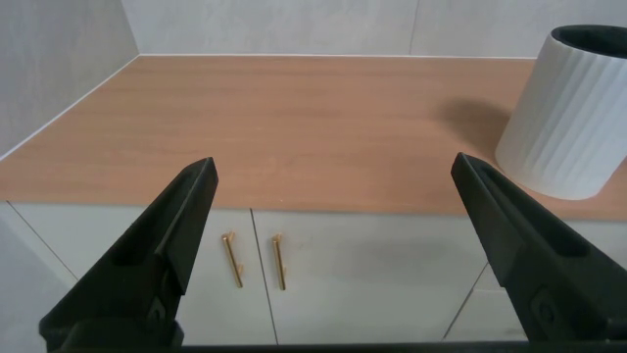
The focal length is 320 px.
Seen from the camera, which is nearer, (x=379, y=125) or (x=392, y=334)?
(x=379, y=125)

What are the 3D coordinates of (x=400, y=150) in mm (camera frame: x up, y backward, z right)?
(53, -551, 155)

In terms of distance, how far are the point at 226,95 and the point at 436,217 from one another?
0.524 m

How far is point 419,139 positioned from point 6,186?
684 mm

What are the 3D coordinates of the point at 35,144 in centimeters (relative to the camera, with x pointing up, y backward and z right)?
(6.7, -57.6, -50.7)

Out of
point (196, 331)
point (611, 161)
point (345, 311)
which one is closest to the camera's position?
point (611, 161)

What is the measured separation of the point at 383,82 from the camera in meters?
0.783

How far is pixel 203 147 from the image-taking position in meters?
0.560

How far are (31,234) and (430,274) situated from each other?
0.741 meters

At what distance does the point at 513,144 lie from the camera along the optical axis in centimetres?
47.3

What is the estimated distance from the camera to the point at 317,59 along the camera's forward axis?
913mm

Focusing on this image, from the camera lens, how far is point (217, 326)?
0.834m

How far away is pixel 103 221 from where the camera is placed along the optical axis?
1.727 feet

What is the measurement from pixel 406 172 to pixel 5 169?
66.0 centimetres

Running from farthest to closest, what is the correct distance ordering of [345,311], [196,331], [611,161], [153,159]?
[196,331] → [345,311] → [153,159] → [611,161]

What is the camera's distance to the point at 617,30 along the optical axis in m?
0.415

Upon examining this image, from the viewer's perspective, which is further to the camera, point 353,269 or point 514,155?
point 353,269

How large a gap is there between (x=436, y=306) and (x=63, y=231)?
2.443ft

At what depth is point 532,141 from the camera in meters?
0.440

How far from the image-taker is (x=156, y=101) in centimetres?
70.8

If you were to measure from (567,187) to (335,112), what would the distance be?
0.412 m

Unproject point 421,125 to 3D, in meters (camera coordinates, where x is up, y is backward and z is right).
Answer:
(0.109, -0.617, 0.216)
